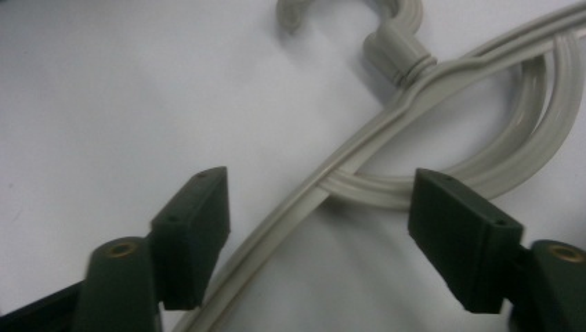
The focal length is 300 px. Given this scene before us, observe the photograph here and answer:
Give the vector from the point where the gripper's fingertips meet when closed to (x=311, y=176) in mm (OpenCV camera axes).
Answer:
(-1, -2, 7)

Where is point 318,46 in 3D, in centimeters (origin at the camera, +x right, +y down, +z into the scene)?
(1.3, -6.1, 15.4)

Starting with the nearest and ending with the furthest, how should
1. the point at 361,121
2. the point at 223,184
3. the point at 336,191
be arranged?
the point at 223,184
the point at 336,191
the point at 361,121

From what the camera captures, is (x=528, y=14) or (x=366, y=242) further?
(x=528, y=14)

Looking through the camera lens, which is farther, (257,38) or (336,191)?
(257,38)

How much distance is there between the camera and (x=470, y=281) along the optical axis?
0.227 ft

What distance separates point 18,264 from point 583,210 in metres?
0.242

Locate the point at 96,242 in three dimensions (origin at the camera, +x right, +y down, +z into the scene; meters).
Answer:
(-0.087, 0.034, 0.132)

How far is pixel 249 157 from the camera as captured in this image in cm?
13.9

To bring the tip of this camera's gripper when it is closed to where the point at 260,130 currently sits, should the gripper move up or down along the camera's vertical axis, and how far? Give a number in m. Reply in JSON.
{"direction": "up", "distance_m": 0.023}

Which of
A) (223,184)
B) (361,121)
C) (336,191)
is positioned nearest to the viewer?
(223,184)

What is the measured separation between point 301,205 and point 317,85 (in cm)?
6.3

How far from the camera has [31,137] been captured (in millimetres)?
148

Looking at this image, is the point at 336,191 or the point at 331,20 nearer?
the point at 336,191

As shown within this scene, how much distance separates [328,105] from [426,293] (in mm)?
91

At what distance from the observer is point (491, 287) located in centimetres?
6.8

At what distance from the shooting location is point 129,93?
152mm

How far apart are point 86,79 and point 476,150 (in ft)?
0.639

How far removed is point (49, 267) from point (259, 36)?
0.145 metres

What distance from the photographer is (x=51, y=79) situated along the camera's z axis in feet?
0.515

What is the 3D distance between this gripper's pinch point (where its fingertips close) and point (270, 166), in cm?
3.2

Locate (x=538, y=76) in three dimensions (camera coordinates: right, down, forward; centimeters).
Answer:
(11.0, -4.0, 13.3)

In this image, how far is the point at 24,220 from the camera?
136 millimetres

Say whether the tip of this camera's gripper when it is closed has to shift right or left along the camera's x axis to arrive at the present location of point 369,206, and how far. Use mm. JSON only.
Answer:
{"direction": "right", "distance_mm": 22}

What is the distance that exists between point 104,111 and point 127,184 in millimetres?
42

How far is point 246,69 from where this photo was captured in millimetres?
152

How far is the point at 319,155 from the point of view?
13.7 cm
